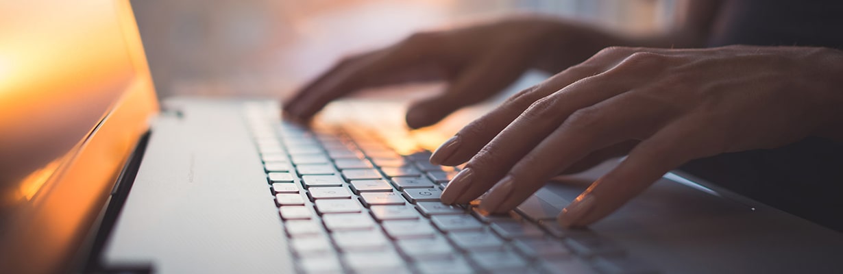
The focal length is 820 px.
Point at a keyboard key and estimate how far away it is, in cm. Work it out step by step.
Location: (541, 248)
Opposite edges: (512, 244), (570, 251)
Span in the image = √((570 − 512)² + (251 − 244)²) = 58 px
Real span ≈ 1.6 cm
Depth = focal length × real span ÷ span in the image = 820 × 1.6 ÷ 58 = 22.6 cm
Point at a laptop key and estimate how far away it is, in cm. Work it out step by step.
Location: (593, 246)
Opposite edges: (565, 243), (623, 249)
Span in the image = √((623 − 565)² + (249 − 243)²) = 58 px
Real span ≈ 1.6 cm
Depth = focal length × real span ÷ span in the image = 820 × 1.6 ÷ 58 = 22.6 cm
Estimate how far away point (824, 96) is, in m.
0.278
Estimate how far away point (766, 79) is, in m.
0.276
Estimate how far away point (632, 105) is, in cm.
26.7
